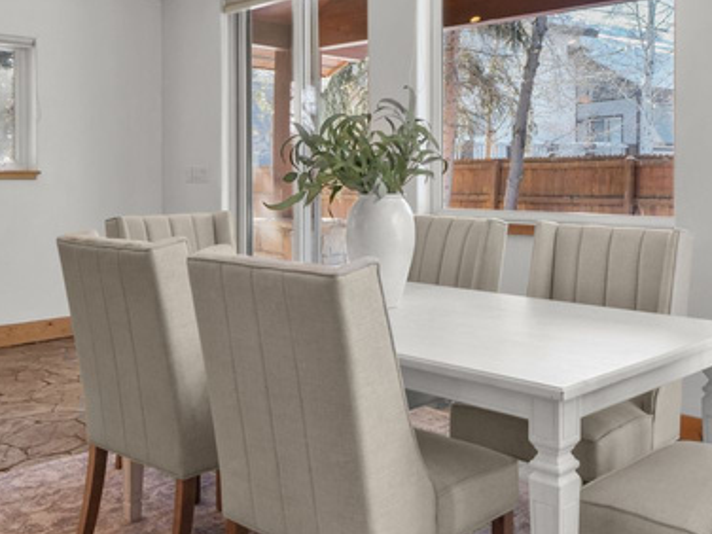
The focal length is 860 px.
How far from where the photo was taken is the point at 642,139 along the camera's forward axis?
3450mm

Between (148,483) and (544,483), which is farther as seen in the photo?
(148,483)

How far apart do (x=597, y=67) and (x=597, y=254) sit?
1309 mm

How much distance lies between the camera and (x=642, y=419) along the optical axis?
2325mm

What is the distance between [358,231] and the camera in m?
2.45

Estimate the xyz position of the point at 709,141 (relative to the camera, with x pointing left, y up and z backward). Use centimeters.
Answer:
(-134, 48, -310)

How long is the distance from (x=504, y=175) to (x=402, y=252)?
1684mm

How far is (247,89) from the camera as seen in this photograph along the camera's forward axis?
551 centimetres

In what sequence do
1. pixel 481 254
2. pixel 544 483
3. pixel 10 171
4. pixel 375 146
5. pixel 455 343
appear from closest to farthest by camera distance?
pixel 544 483, pixel 455 343, pixel 375 146, pixel 481 254, pixel 10 171

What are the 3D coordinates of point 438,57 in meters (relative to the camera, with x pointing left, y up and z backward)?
(-0.42, 1.05, -4.20)

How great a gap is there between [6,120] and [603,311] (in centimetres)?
438

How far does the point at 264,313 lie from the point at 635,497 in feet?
2.51

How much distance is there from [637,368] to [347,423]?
61cm

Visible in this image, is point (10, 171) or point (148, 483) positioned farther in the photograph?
point (10, 171)

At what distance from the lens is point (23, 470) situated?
3342mm

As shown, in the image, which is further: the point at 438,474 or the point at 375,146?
the point at 375,146

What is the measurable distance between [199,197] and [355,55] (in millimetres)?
1552

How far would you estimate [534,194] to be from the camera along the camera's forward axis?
3.87m

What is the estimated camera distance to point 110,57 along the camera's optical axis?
5.82m

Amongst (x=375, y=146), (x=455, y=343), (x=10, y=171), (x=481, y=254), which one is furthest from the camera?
(x=10, y=171)

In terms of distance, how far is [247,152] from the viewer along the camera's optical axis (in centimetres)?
554

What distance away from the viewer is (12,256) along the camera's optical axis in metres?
5.50

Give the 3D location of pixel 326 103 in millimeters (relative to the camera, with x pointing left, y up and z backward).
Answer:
(147, 950, -4924)
